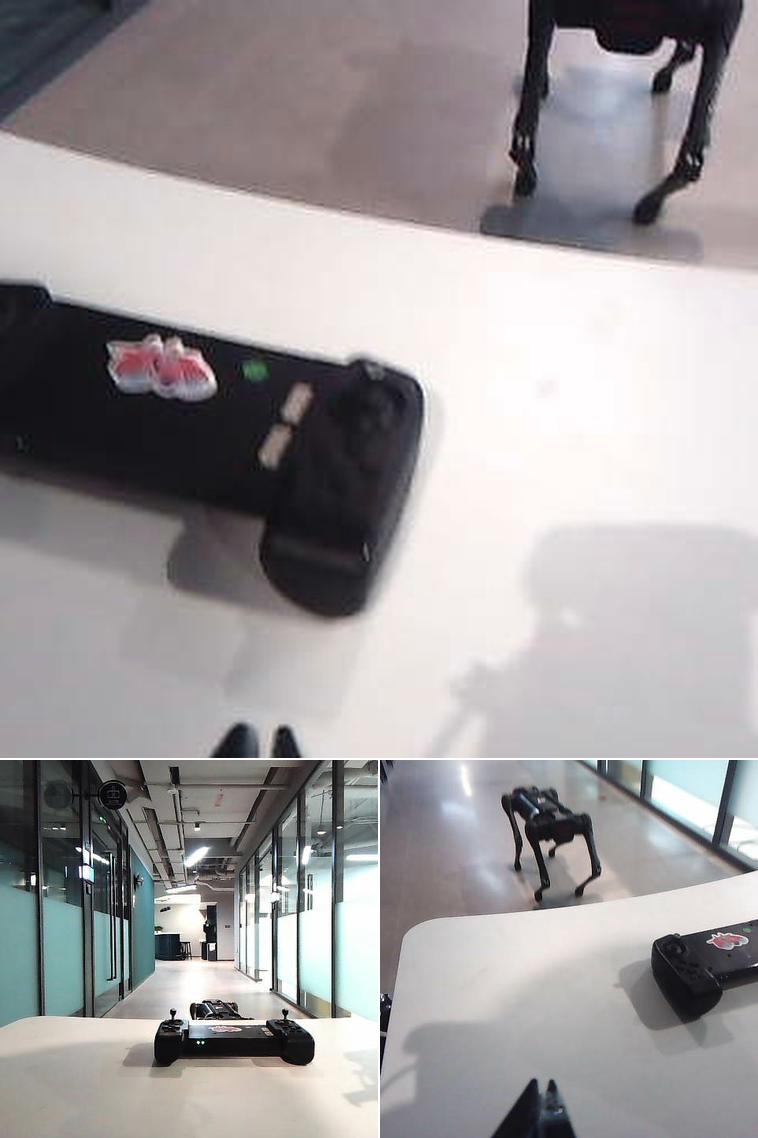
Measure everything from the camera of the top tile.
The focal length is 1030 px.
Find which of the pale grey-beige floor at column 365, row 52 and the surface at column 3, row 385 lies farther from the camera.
pale grey-beige floor at column 365, row 52

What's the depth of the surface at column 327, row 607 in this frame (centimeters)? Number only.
36

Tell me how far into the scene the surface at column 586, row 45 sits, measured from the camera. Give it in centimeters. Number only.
241

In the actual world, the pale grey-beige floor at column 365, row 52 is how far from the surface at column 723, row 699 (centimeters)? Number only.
216

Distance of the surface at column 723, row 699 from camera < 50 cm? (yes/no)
yes

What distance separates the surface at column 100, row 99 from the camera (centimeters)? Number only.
212

